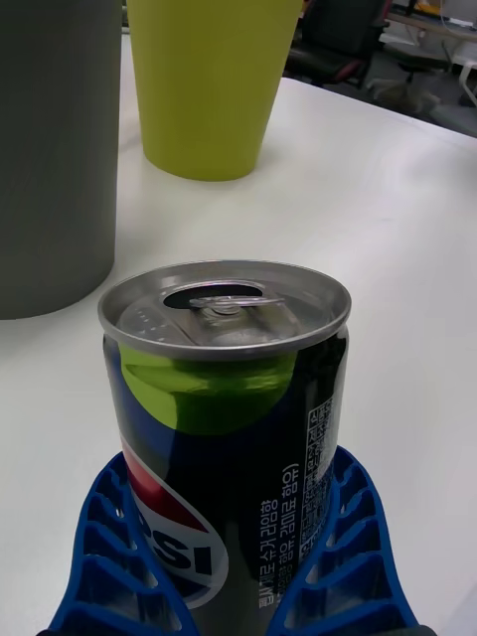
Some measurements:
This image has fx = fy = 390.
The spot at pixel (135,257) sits 37.1cm from the camera.
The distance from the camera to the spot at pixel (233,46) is 37.9cm.
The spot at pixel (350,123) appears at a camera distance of 72.5cm.
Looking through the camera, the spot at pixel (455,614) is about 21.1cm away.
